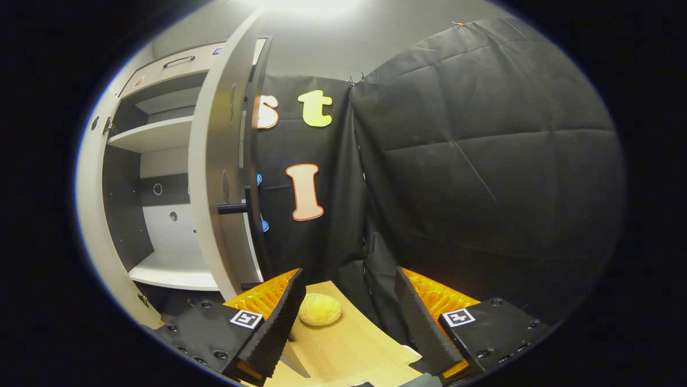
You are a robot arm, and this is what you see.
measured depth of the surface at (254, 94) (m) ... 0.307
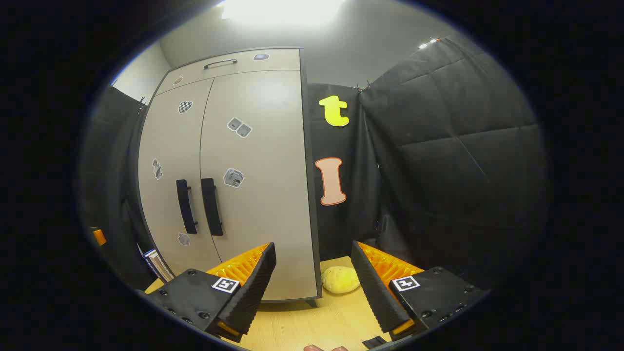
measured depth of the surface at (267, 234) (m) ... 0.334
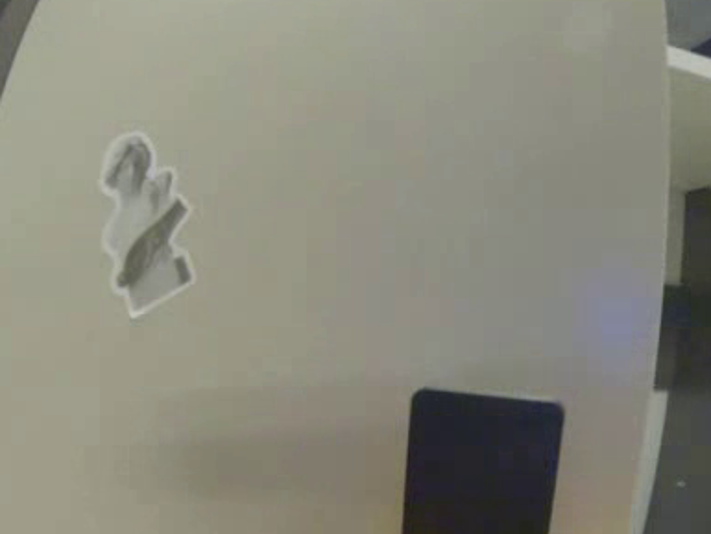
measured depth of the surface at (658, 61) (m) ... 0.167
